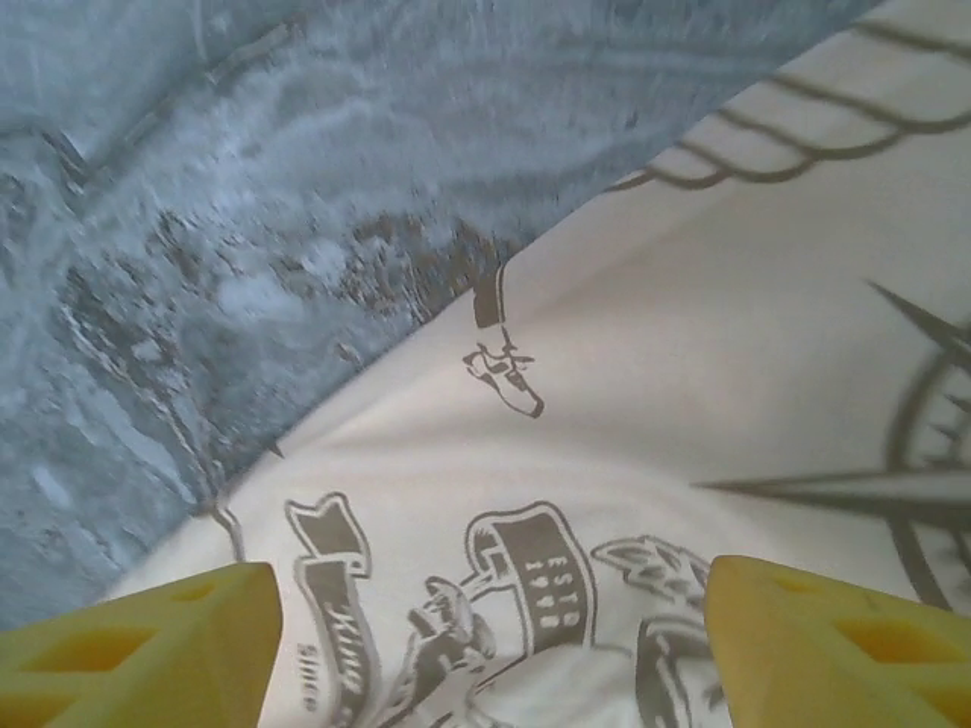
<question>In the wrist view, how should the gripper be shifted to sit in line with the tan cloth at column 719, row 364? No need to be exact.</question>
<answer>2 inches right / 1 inch up</answer>
